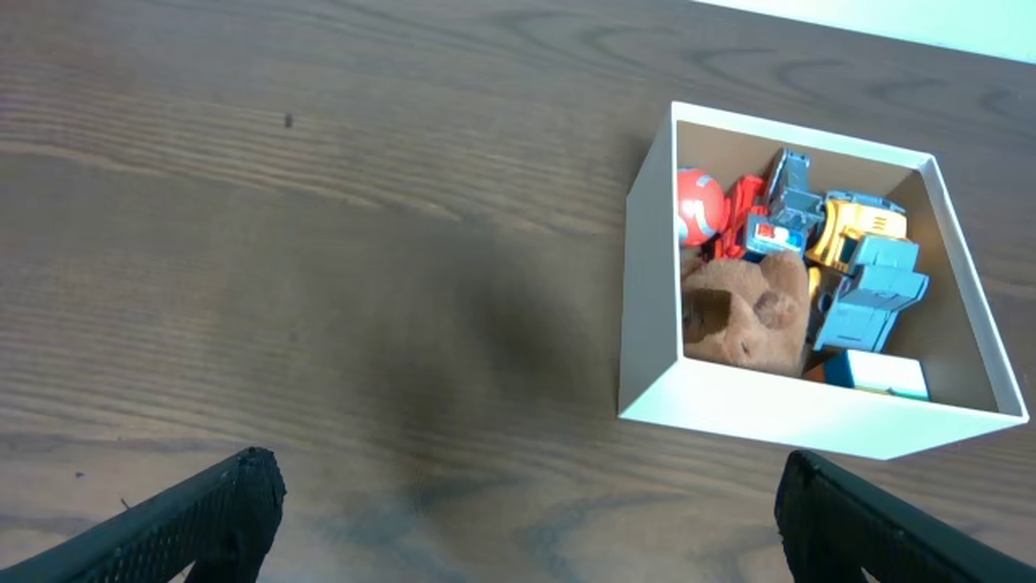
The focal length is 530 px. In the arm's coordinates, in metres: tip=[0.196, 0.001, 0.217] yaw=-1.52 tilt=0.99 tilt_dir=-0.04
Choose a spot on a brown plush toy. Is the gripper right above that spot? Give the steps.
Brown plush toy: pixel (747, 298)
Spot straight below the gripper: (461, 555)
Error right in the picture: about 0.152 m
Error up in the picture: about 0.129 m
Picture right, in the arm's axes = (cos(yaw), sin(yaw)) = (cos(-1.52), sin(-1.52)) = (0.051, -0.999)
Picture up, in the arm's axes = (-sin(yaw), cos(yaw)) = (0.999, 0.051)
Move = error right * picture right + error up * picture up = 0.152 * (0.051, -0.999) + 0.129 * (0.999, 0.051) = (0.137, -0.145) m
New position = tip + move = (0.196, 0.001) + (0.137, -0.145) = (0.333, -0.144) m
Distance to move = sqrt(0.137^2 + (-0.145)^2) = 0.199 m
Lined up (within 0.02 m)? 0.199 >= 0.02, so no
